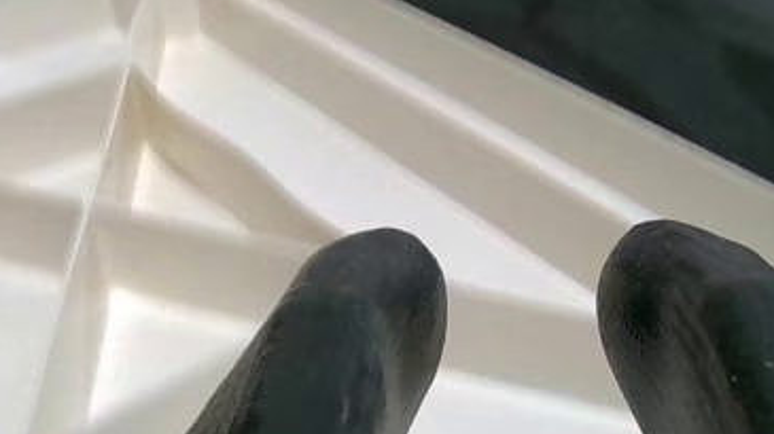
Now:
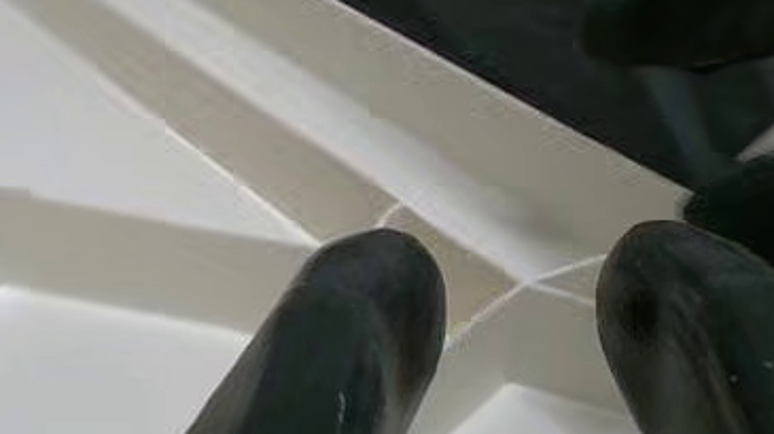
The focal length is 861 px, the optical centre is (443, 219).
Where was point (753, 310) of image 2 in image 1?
on the gripper
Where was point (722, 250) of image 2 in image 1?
on the gripper
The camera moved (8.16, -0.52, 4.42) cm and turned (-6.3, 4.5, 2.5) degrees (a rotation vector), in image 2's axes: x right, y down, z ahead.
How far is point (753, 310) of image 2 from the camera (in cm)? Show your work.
Match in image 1: it moves with the camera, so can't triangulate
Depth by eye ~ 6.9 cm
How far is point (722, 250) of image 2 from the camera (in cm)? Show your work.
Match in image 1: it moves with the camera, so can't triangulate
Depth by eye ~ 8.1 cm
